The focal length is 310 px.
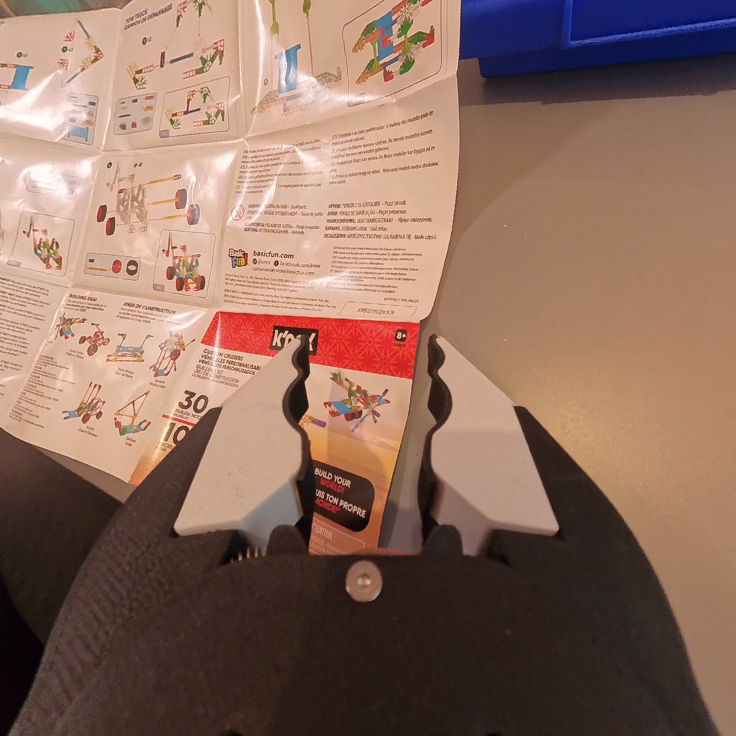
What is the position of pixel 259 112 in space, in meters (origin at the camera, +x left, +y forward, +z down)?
(0.091, 0.260, -0.215)

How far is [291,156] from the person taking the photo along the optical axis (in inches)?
9.83

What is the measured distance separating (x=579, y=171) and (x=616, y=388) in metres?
0.124

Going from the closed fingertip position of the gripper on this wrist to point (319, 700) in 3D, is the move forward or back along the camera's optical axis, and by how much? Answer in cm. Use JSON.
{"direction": "back", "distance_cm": 11.4}

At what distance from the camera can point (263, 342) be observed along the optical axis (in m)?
0.235

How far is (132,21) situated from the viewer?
12.72 inches

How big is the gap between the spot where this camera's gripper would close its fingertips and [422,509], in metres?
0.091

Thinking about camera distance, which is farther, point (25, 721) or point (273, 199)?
point (273, 199)

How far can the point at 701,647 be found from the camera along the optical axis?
0.110 meters

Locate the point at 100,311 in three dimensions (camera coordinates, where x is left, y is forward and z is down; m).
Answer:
(0.267, 0.309, -0.057)

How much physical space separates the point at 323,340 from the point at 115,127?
14.05 inches

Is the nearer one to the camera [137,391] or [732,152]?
[732,152]

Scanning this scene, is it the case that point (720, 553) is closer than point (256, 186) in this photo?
Yes

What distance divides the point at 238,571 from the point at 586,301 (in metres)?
0.179

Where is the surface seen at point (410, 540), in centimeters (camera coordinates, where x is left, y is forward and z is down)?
(-2.2, 15.8, 8.8)

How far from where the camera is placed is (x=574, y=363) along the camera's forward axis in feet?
0.489

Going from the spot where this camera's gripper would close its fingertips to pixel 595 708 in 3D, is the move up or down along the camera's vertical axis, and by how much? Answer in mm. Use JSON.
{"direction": "down", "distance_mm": 57}

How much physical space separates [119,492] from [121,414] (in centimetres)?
6.3

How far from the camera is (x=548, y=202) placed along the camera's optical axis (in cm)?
17.5

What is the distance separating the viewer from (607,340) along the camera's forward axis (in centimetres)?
14.6

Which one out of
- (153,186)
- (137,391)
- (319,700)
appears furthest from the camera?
(153,186)

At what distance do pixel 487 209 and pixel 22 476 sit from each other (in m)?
0.455

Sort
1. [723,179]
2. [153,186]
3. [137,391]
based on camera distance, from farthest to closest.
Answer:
[153,186], [137,391], [723,179]

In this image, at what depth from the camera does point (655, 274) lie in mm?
145

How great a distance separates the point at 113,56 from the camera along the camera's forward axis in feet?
1.094

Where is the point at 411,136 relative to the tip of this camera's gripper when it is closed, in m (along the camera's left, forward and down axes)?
(-0.029, 0.057, -0.142)
